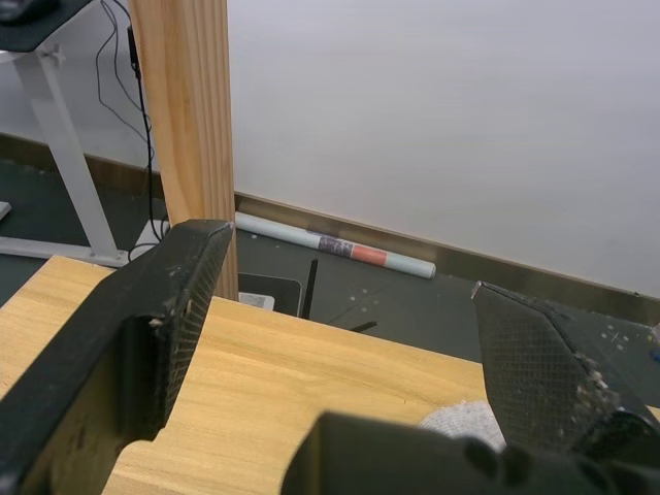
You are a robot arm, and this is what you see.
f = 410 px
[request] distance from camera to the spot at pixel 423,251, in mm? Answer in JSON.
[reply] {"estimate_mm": 1229}
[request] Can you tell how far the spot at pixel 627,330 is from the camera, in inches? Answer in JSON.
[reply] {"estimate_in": 44.2}
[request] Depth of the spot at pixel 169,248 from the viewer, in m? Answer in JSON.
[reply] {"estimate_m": 0.075}
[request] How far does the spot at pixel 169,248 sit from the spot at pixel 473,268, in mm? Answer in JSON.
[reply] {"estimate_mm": 1248}
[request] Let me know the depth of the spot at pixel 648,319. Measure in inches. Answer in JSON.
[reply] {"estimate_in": 46.2}
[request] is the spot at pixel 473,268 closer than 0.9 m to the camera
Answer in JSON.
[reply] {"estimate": false}
